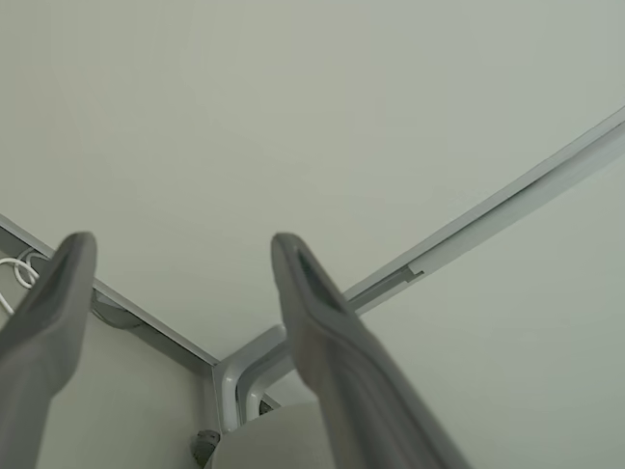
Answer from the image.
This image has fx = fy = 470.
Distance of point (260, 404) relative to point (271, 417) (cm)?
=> 34.8 cm.
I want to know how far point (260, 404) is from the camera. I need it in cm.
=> 106.4 cm.
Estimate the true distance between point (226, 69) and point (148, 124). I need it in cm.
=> 13.9 cm.
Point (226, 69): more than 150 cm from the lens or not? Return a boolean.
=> False
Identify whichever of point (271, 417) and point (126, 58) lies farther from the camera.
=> Point (271, 417).
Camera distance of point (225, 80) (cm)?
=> 64.8 cm.
